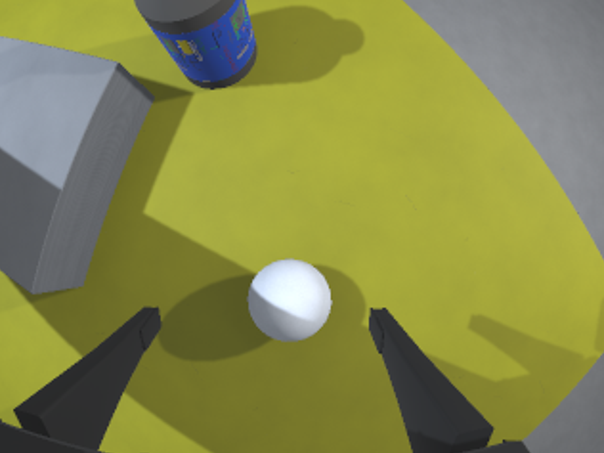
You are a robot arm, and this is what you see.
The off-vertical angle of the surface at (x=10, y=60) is 90°.
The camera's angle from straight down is 3°.
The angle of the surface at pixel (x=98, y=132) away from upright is 0°.
